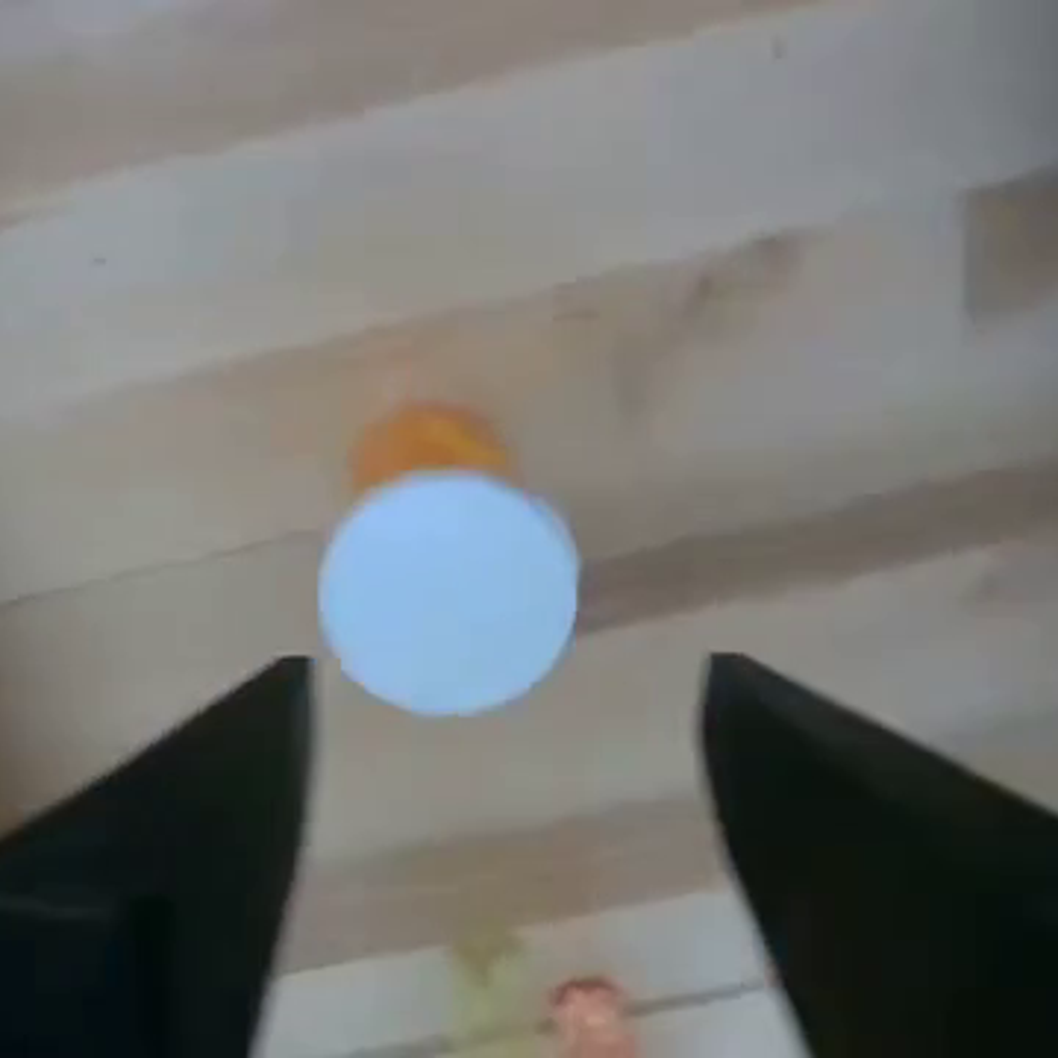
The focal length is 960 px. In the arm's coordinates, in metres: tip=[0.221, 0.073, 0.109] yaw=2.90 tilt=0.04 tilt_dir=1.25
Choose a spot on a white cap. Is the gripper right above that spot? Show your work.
White cap: at (454, 562)
Spot straight below the gripper: (482, 513)
Gap right in the image ≈ -0.005 m
Gap up in the image ≈ -0.009 m
Image right, in the arm's axes = (cos(yaw), sin(yaw)) = (cos(2.90), sin(2.90)) = (-0.971, 0.239)
Image up, in the arm's axes = (-sin(yaw), cos(yaw)) = (-0.239, -0.971)
Move = gap right × image right + gap up × image up = -0.005 × (-0.971, 0.239) + (-0.009) × (-0.239, -0.971) = (0.007, 0.008) m
New position = tip + move = (0.221, 0.073) + (0.007, 0.008) = (0.228, 0.081) m
Distance to move = √(0.007² + 0.008²) = 0.011 m
Lined up (within 0.02 m)? 0.011 < 0.02, so yes
